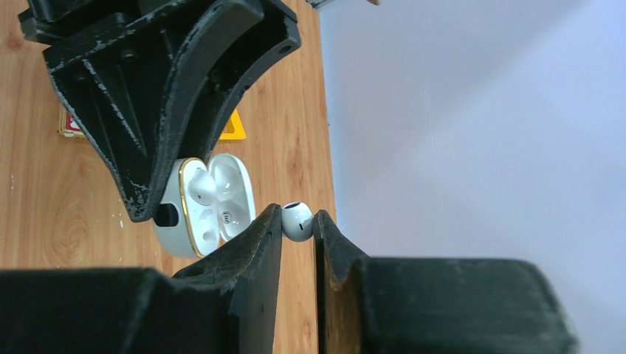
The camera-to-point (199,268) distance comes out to 0.080 m.
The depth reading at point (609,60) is 0.536 m.
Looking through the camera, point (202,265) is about 0.082 m away.
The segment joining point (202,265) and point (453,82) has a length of 0.704 m.
